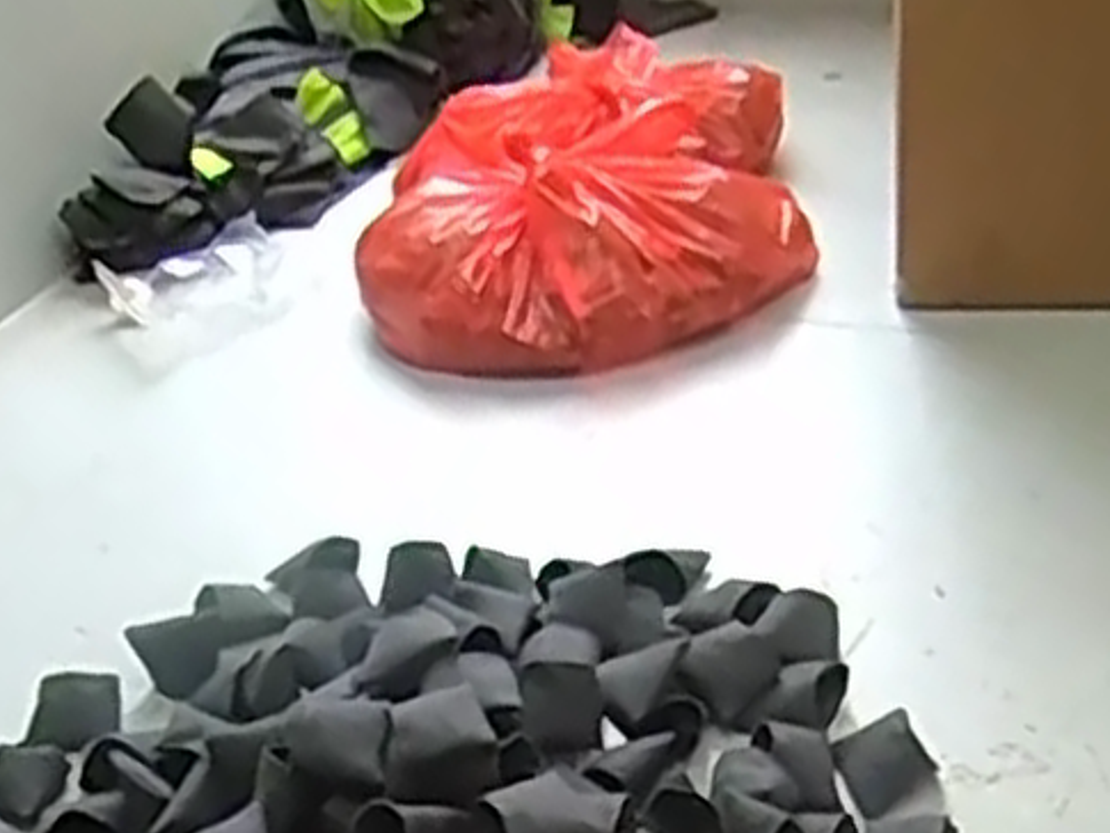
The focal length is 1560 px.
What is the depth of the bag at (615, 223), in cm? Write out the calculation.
Edge pixels: (355, 246), (818, 246)
Actual size ≈ 31.4 cm
Size in the image = 818 - 355 = 463 px
Distance from the camera = focal length * actual size / size in the image = 1560 * 31.4 / 463 = 105.8 cm
